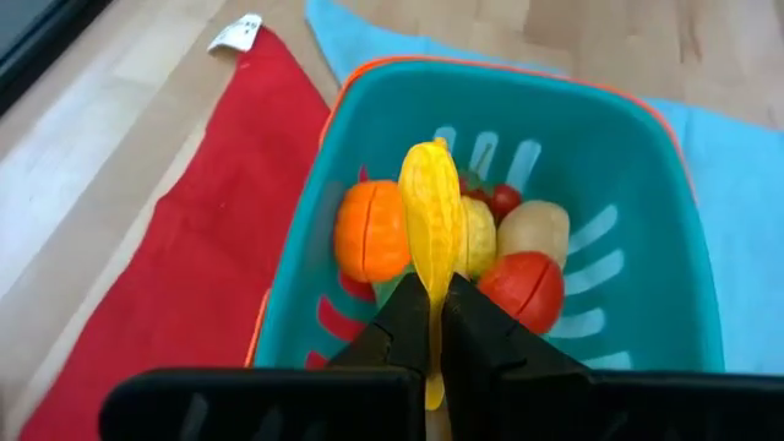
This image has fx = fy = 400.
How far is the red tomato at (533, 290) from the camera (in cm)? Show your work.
Physical span ≈ 3.8 cm
Endpoints: (499, 261), (560, 312)
Span in pixels = √((560 - 499)² + (312 - 261)²) = 80 px
Depth = focal length × physical span / span in pixels = 400 × 3.8 / 80 = 19.0 cm
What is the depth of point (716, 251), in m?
0.264
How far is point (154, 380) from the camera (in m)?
0.034
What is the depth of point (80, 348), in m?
0.223
